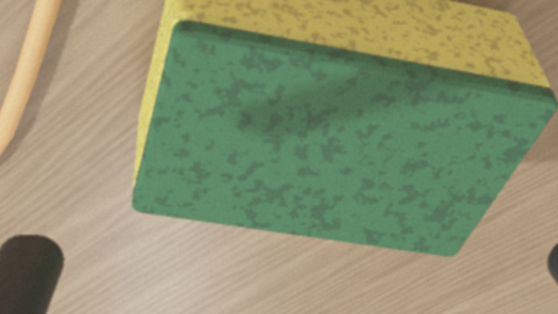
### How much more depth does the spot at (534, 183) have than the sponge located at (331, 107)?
About 0.078 m

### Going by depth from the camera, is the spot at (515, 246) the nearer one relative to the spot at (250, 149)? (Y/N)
N

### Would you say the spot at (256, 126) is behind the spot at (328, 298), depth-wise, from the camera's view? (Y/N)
N

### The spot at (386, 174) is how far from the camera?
About 0.199 m

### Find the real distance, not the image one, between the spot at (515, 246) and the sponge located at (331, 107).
About 0.130 m

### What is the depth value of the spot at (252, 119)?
About 0.183 m

